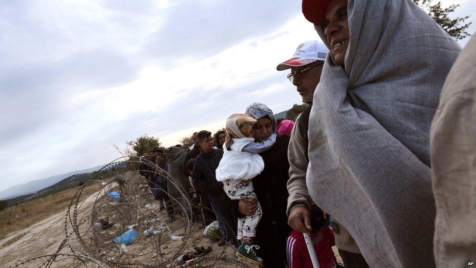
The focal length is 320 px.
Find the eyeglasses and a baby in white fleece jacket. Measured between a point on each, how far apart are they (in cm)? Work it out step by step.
Eyeglasses: pixel (300, 73), depth: about 137.0 cm
Baby in white fleece jacket: pixel (242, 168), depth: about 153.2 cm
Gap across the image: about 48.3 cm
Depth gap = 153.2 - 137.0 = 16.2 cm
Straight-line distance = sqrt(gap across the image^2 + depth gap^2) = sqrt(48.3^2 + 16.2^2) = 50.9 cm
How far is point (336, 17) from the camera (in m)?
0.963
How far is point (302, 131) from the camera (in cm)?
116.9
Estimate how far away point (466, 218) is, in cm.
51.2
